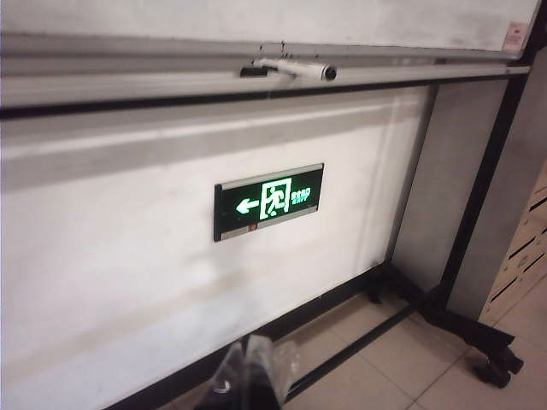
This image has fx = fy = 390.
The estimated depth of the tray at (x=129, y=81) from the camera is 34.4 centimeters.
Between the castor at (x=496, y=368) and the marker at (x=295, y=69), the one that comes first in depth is the marker.
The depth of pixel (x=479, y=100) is 115.6 centimeters.
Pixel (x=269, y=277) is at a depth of 114.2 centimeters.
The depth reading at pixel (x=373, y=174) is 127.7 centimeters.
